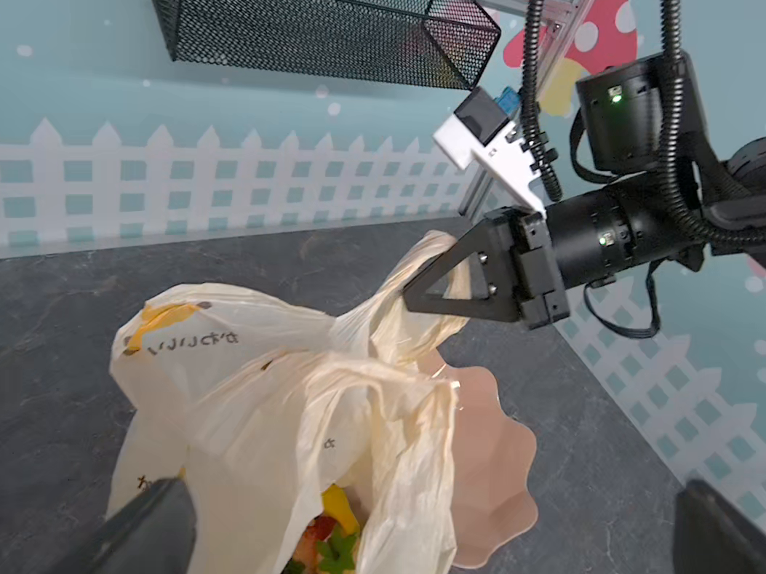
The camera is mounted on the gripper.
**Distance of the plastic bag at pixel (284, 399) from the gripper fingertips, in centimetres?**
15.1 centimetres

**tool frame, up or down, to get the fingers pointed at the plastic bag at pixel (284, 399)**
down

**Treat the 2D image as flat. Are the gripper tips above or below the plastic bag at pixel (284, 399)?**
below

